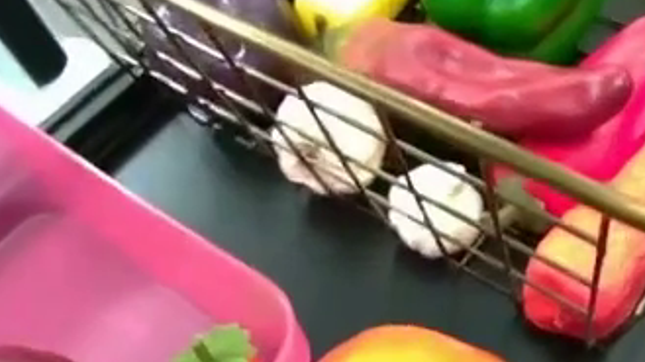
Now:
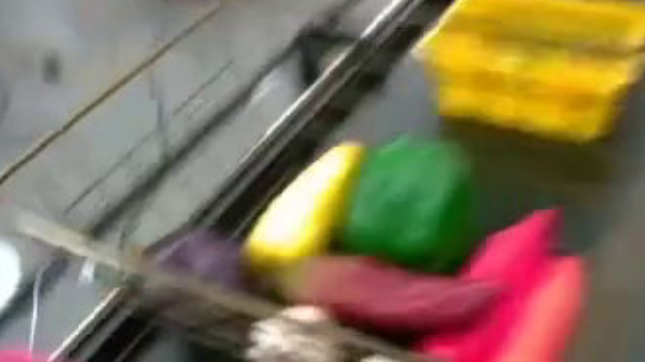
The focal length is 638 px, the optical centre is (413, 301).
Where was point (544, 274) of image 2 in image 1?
out of view
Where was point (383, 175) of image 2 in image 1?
out of view
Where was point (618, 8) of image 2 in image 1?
out of view
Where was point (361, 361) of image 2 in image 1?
[421, 168]
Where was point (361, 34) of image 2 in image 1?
out of view
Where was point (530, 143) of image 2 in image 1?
out of view
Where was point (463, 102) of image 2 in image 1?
out of view
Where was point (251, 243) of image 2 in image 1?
out of view
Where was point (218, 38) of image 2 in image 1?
out of view
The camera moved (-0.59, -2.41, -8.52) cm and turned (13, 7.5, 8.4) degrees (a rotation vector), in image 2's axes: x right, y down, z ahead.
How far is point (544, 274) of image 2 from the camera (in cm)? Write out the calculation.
Match in image 1: out of view, so can't triangulate
Estimated depth ≈ 36.0 cm
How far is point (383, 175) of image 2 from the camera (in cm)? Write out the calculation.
Match in image 1: out of view, so can't triangulate
Estimated depth ≈ 34.6 cm
